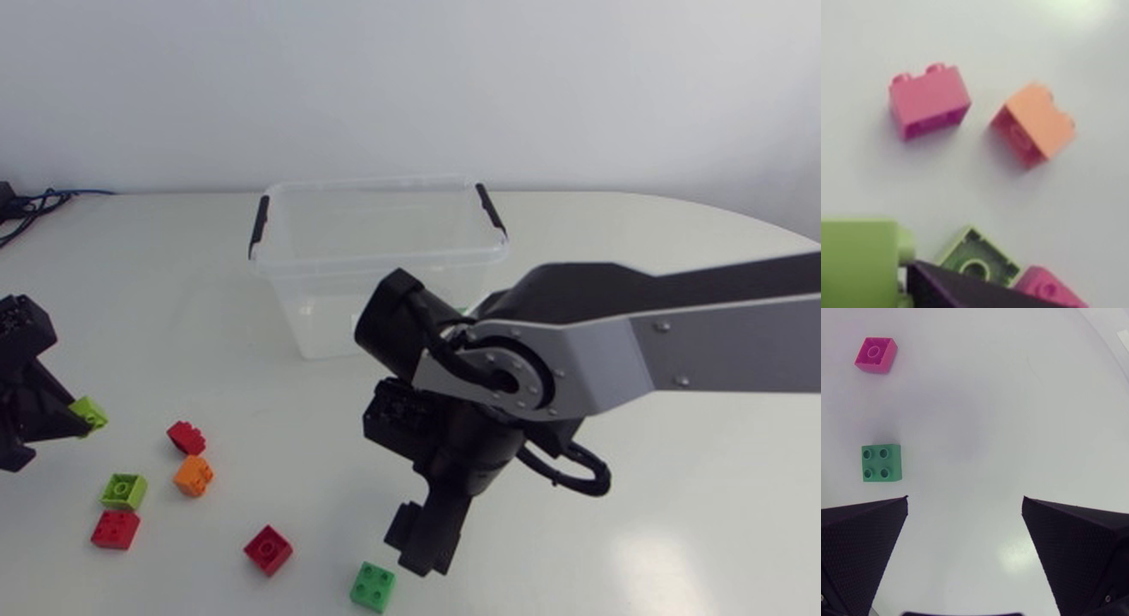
Going straight from the lime brick at pixel (856, 243) to the spot at (948, 52) covers 14.8cm.
The z-distance from the camera to the spot at (1053, 38) is 23.6cm.
The distance from the camera to the spot at (948, 52) exceeds that to the lime brick at pixel (856, 243) by 12.8cm.
In this photo, of the spot at (1026, 284) and the spot at (1091, 46), the more distant one is the spot at (1091, 46).
The camera is separated from the spot at (1022, 218) by 21.2cm.
The estimated depth of the spot at (961, 146) from the camera is 21.3cm.
The spot at (896, 117) has a depth from the camera of 19.0cm.
